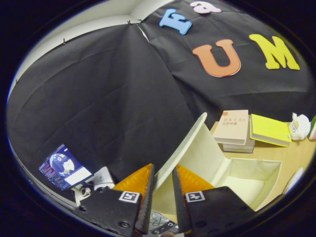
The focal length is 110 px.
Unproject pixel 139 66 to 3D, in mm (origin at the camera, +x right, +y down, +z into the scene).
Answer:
(-158, -498, 769)

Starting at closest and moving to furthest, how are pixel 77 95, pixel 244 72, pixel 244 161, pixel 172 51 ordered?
pixel 244 161 → pixel 244 72 → pixel 77 95 → pixel 172 51

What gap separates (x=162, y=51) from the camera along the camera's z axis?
82.2 cm

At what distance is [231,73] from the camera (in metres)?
0.536

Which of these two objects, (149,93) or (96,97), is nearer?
(96,97)

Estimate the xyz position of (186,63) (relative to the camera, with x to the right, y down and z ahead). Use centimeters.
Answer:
(23.0, -53.1, 75.6)

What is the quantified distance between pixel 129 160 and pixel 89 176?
0.375 m

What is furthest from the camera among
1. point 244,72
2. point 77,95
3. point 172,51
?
point 172,51

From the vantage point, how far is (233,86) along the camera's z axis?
22.76 inches

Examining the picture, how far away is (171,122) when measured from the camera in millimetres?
899

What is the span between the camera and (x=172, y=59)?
81.4 centimetres

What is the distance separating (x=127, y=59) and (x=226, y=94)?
0.850 meters

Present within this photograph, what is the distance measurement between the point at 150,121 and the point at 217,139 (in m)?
0.520

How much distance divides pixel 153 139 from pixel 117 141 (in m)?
0.289

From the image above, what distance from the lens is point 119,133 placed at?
2.418 ft

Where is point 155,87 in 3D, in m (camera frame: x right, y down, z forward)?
(-0.022, -0.287, 0.831)

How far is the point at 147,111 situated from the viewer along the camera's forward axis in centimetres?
81.3

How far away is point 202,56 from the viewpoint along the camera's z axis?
619mm

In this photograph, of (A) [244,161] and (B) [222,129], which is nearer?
(A) [244,161]

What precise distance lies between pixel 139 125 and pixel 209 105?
60.1 centimetres

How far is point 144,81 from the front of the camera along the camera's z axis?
79.2 cm

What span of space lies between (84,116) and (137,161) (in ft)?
1.890

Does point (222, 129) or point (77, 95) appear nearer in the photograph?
point (222, 129)
